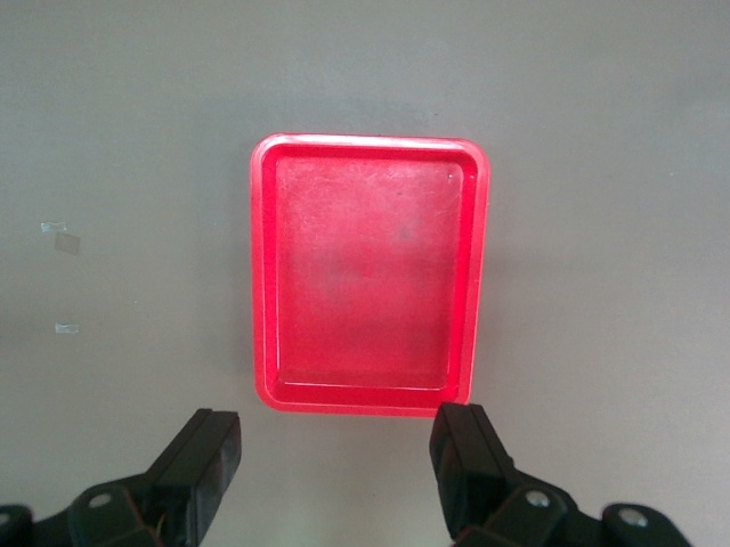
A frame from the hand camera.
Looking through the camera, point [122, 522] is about 113 mm away.
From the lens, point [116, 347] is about 569 mm away.
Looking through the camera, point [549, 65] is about 484 mm away.
